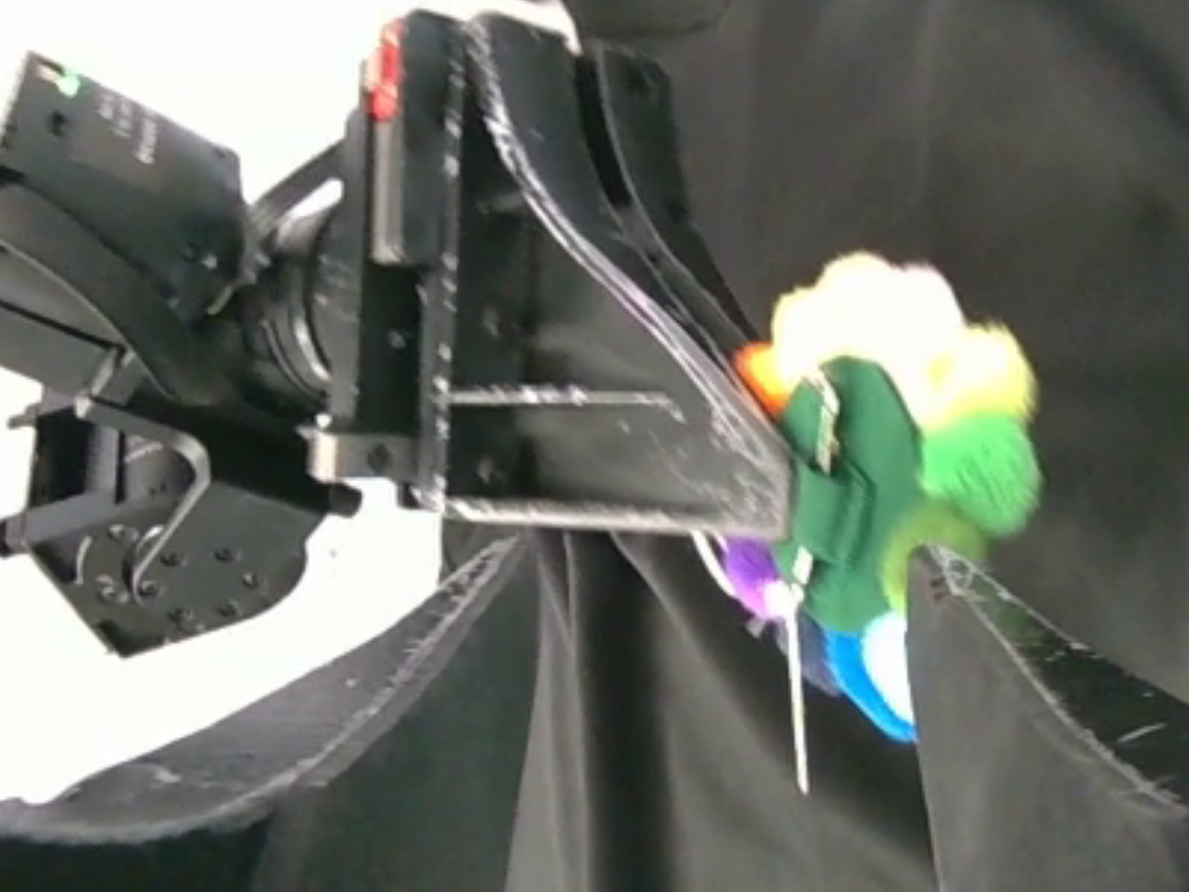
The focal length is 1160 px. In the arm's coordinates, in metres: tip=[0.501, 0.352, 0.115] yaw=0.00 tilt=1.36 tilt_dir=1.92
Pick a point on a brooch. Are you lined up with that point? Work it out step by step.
Brooch: at (911, 434)
Spot straight below the gripper: (1173, 596)
Error right in the image ≈ 0.012 m, ignoring height (the point only appears left of the landing spot because of the viewpoint)
Error up in the image ≈ 0.016 m
Image right, in the arm's axes = (cos(yaw), sin(yaw)) = (cos(0.00), sin(0.00)) = (1.000, 0.000)
Image up, in the arm's axes = (-sin(yaw), cos(yaw)) = (0.000, 1.000)
Move = error right × image right + error up × image up = 0.012 × (1.000, 0.000) + 0.016 × (0.000, 1.000) = (0.012, 0.016) m
Goal = tip + move = (0.501, 0.352) + (0.012, 0.016) = (0.513, 0.368) m
Distance to move = √(0.012² + 0.016²) = 0.02000 m
Lined up (within 0.02 m)? 0.02000 ≥ 0.02, so no
